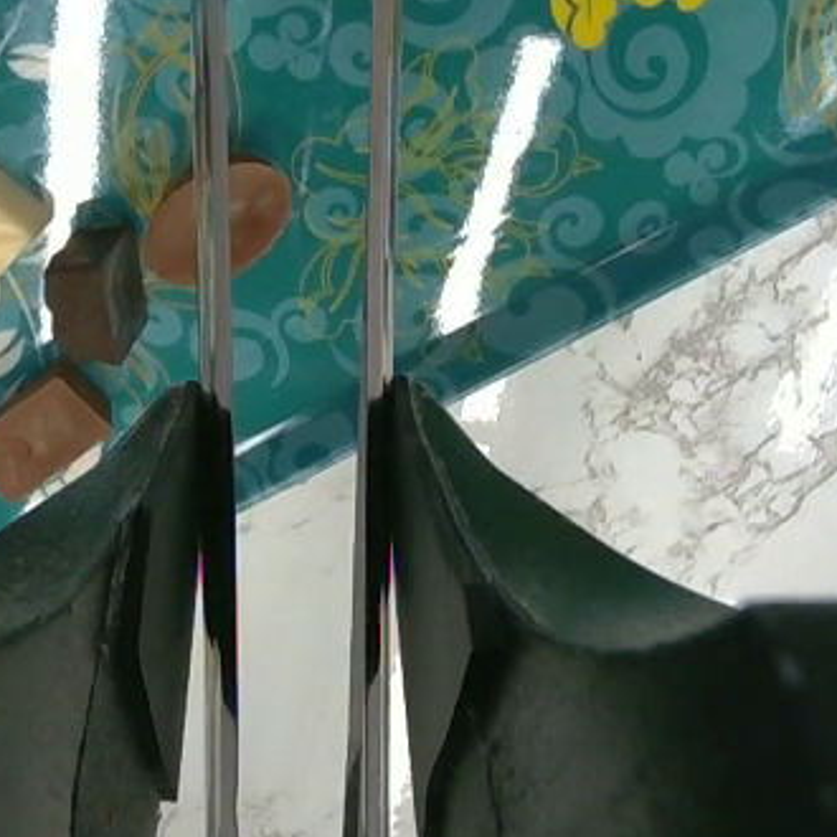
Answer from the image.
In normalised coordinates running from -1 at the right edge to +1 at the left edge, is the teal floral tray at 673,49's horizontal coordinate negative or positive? negative
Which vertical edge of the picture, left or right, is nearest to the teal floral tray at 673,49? right
